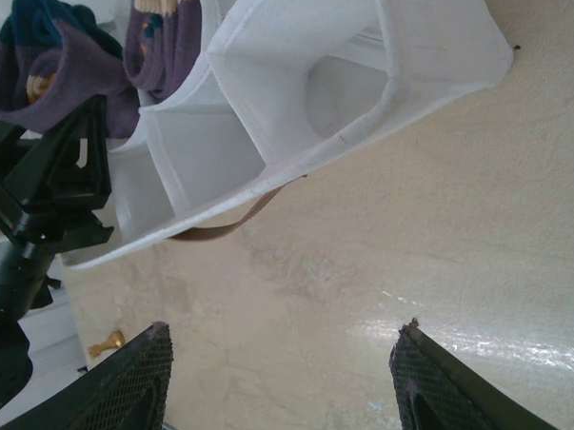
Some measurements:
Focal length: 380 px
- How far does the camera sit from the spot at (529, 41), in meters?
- approx. 0.165 m
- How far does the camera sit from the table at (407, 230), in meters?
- approx. 0.221 m
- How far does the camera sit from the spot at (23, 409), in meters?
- approx. 0.696 m
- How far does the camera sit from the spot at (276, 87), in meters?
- approx. 0.199 m
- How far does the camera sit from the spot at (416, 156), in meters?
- approx. 0.208 m
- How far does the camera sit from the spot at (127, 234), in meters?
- approx. 0.283 m
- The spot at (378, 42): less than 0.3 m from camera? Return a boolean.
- true
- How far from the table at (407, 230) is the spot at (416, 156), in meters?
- approx. 0.043 m
